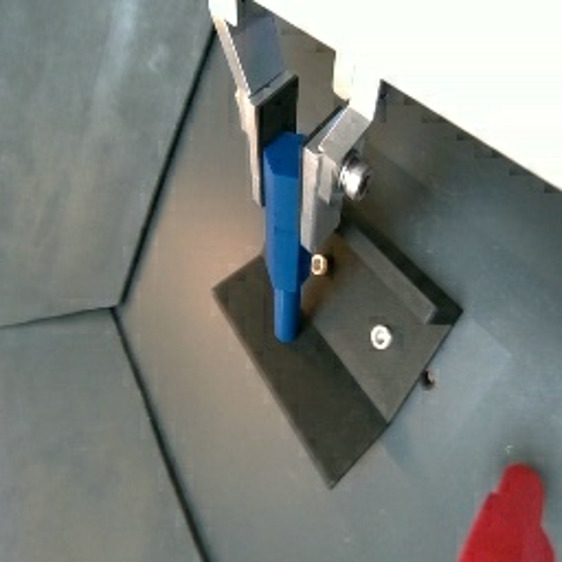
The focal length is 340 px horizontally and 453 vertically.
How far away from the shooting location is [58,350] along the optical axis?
1.238ft

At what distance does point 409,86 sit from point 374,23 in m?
0.014

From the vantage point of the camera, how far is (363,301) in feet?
0.635

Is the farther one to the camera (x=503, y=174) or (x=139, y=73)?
(x=139, y=73)

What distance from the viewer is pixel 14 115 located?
1.093ft

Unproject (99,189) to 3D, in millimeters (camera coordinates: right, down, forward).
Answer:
(-178, -69, 347)

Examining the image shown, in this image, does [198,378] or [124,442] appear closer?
[198,378]

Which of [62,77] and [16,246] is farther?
[16,246]

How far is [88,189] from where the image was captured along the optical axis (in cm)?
34.7

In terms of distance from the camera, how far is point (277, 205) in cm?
13.5

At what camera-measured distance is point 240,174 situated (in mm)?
275

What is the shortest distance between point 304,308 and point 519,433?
11.9 centimetres

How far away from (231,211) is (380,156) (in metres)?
0.126

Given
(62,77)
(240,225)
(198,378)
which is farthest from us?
(62,77)

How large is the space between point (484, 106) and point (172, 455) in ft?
1.046

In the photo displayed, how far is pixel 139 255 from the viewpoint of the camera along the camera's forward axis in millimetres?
370

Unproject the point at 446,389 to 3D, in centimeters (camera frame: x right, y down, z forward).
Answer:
(8.6, 4.1, 17.0)

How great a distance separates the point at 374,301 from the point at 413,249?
0.030m

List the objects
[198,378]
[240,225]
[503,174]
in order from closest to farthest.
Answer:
[503,174] → [240,225] → [198,378]

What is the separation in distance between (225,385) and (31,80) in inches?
11.22

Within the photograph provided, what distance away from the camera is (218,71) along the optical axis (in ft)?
0.982

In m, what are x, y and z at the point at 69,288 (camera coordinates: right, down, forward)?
(-0.231, 0.007, 0.381)

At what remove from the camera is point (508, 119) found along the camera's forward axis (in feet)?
0.193
